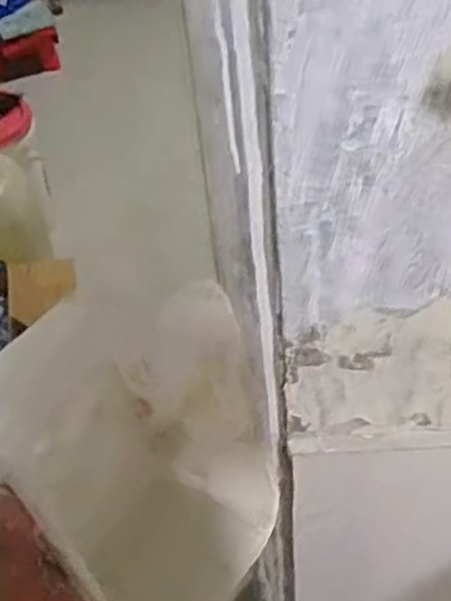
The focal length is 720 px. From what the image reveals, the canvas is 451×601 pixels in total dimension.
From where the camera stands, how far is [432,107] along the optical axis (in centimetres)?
37.0

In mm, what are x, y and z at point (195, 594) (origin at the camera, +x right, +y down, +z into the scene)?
(-16, 156, 366)

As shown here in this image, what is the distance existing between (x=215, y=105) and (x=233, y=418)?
6.27 inches

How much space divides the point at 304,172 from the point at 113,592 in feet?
0.806

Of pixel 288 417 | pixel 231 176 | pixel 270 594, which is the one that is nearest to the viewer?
pixel 231 176

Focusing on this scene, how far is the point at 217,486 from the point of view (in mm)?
396

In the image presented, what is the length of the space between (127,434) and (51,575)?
8.7 cm

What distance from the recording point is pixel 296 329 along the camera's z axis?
0.484 m

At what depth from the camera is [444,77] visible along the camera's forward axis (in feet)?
1.173

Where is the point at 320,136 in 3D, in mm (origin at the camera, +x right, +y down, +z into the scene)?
(50, -83, 385)

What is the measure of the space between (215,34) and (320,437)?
0.320 metres

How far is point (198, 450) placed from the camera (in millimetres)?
392

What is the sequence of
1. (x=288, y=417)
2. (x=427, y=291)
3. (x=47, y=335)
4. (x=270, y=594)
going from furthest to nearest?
(x=270, y=594)
(x=288, y=417)
(x=427, y=291)
(x=47, y=335)

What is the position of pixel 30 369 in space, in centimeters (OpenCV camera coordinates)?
(-8.6, 3.1, 32.3)

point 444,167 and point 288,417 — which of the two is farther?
point 288,417

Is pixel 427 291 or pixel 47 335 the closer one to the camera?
pixel 47 335

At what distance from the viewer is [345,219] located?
0.420m

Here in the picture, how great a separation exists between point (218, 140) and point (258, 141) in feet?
0.070

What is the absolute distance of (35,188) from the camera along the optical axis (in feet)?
7.527

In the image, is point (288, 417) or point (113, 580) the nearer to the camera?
point (113, 580)

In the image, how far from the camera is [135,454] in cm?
39.6

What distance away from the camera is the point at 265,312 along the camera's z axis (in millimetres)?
484

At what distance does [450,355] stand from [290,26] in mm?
255
